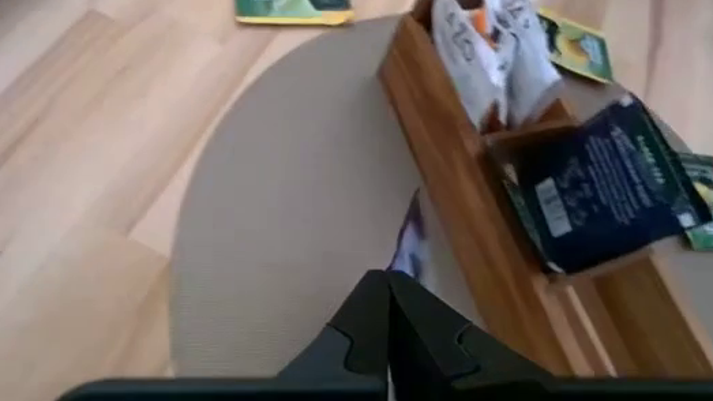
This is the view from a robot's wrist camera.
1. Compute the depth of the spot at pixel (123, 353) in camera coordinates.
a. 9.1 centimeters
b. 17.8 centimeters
b.
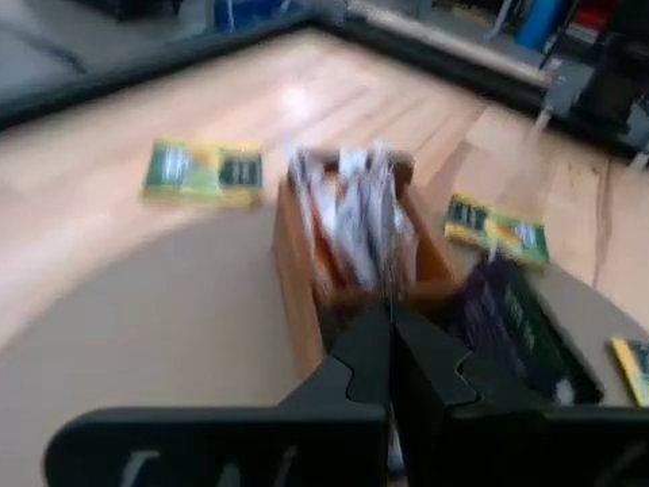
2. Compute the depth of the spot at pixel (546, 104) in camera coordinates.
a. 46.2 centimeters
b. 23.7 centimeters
a.
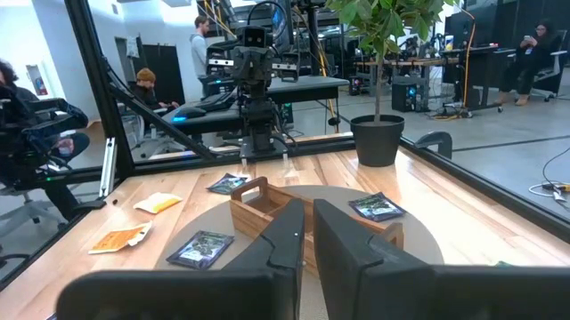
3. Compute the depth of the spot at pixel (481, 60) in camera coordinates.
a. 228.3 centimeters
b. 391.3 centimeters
b.
